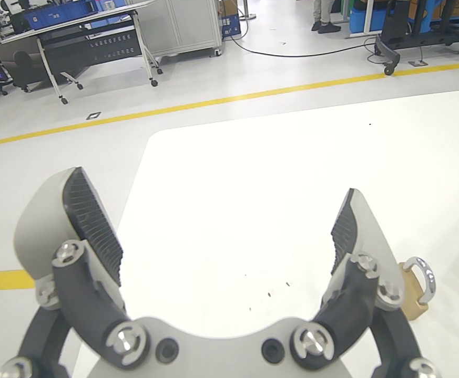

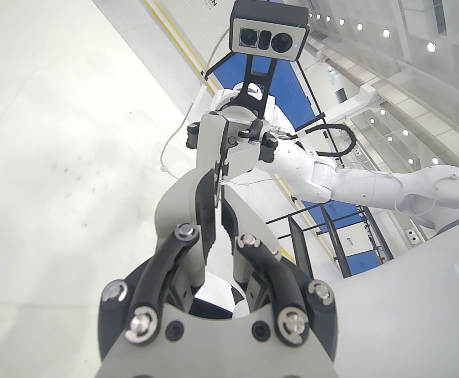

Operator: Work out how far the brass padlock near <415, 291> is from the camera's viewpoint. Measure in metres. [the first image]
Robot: 0.23 m.
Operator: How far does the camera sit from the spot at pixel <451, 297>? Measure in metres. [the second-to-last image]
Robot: 0.24 m.
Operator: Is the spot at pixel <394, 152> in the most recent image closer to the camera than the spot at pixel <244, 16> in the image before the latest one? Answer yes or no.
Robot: No.
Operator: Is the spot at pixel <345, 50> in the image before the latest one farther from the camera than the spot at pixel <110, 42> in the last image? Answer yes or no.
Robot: Yes.
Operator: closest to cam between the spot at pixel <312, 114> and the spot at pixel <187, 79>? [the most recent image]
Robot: The spot at pixel <187, 79>.
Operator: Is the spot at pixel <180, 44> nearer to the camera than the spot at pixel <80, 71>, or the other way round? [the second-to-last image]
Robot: The spot at pixel <180, 44>.
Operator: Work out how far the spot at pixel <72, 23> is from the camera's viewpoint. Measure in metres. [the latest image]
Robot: 0.34 m.
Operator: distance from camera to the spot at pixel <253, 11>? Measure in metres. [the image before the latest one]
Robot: 4.09 m.
